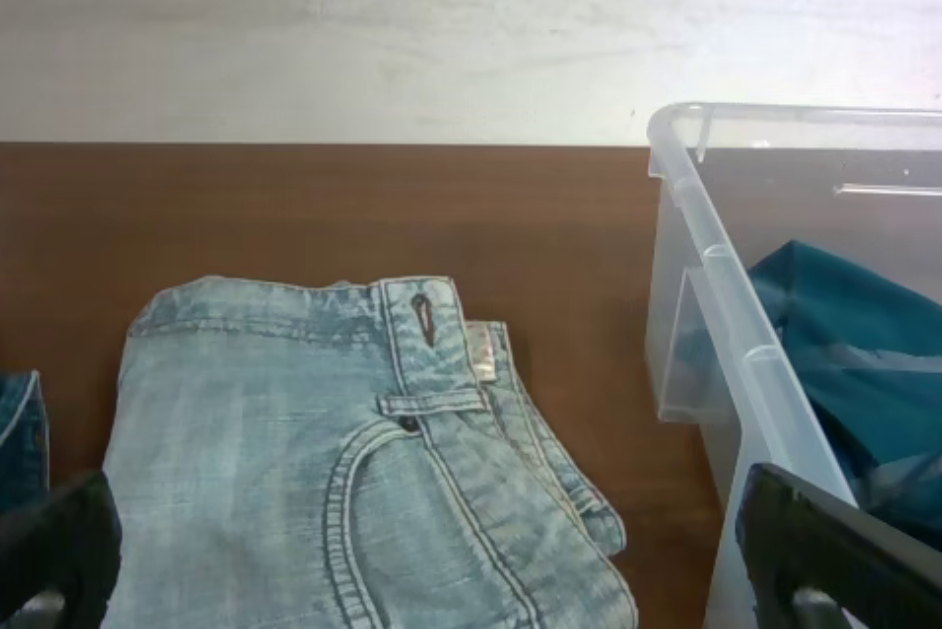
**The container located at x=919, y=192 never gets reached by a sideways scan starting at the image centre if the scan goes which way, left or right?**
Left

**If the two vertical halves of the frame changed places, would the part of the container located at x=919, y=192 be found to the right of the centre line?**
No

